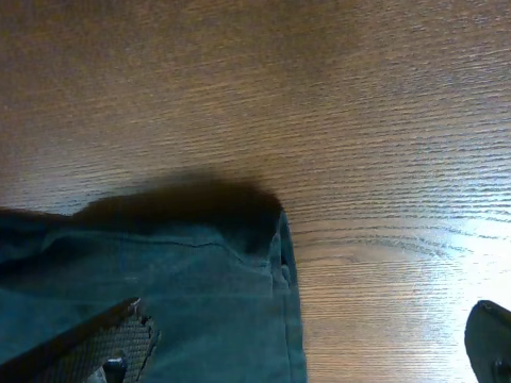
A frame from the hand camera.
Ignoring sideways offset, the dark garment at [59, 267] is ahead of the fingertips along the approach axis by 11 cm.
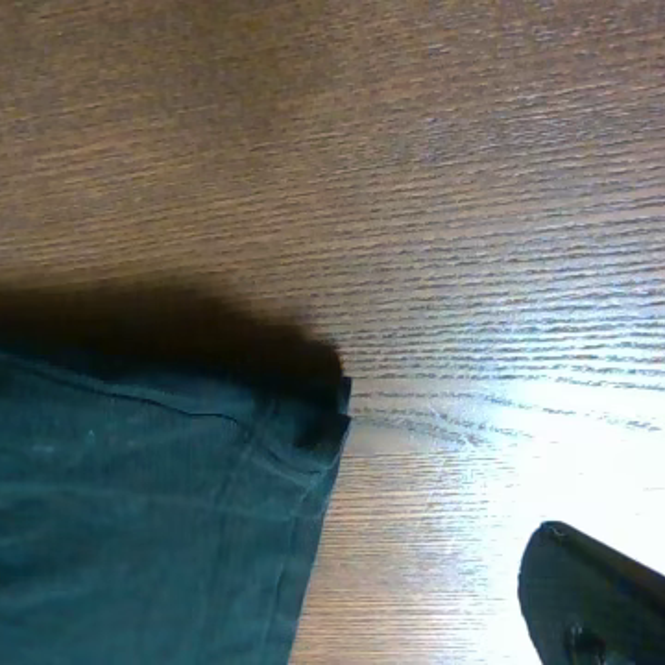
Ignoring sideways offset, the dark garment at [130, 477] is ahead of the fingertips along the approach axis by 9 cm.
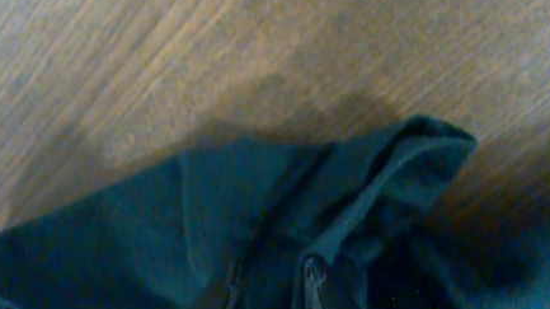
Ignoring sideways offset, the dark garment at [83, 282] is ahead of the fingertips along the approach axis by 3 cm.
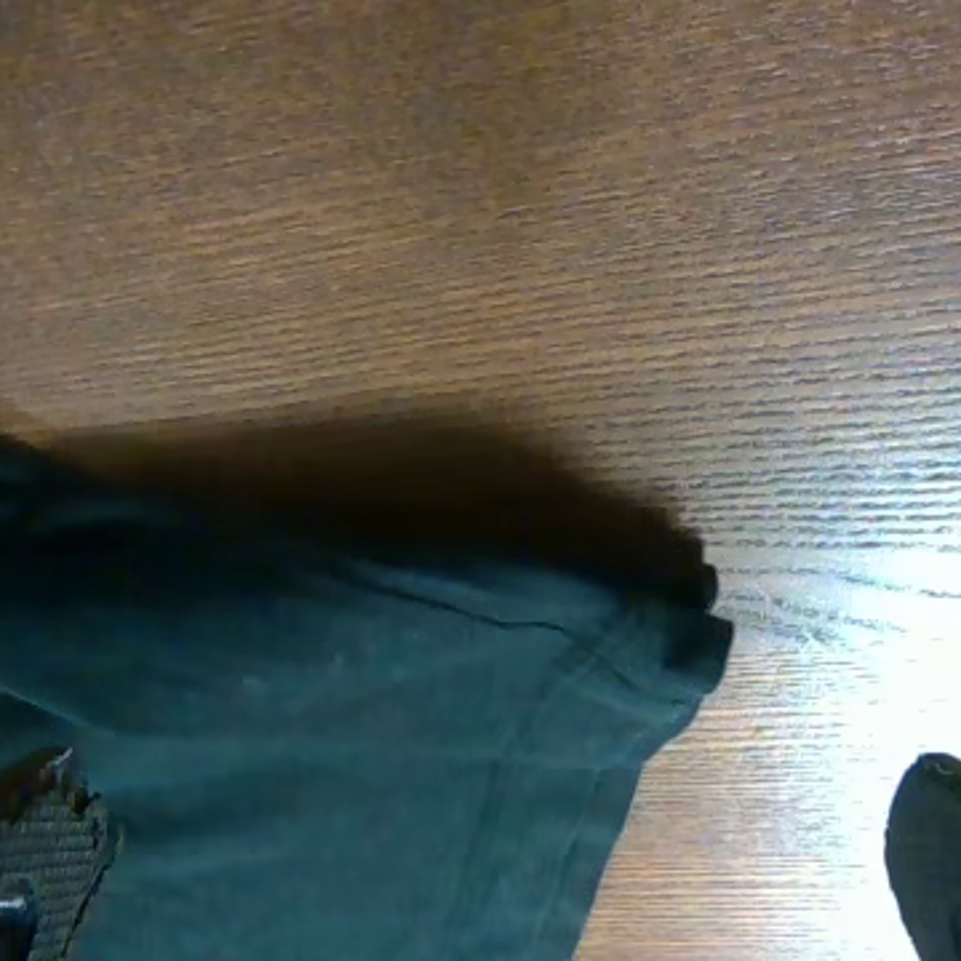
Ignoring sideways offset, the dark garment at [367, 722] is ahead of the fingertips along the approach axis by 9 cm.
